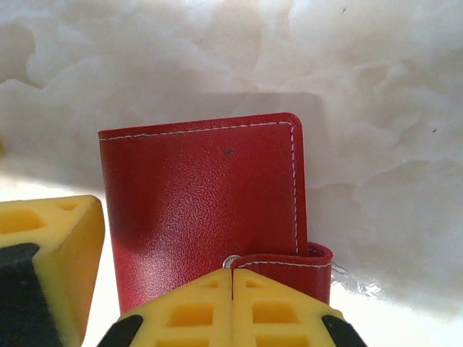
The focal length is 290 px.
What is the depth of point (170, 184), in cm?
9.9
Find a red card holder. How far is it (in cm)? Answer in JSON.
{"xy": [203, 191], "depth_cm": 9.7}
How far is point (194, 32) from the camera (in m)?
0.104
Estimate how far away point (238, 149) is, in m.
0.092
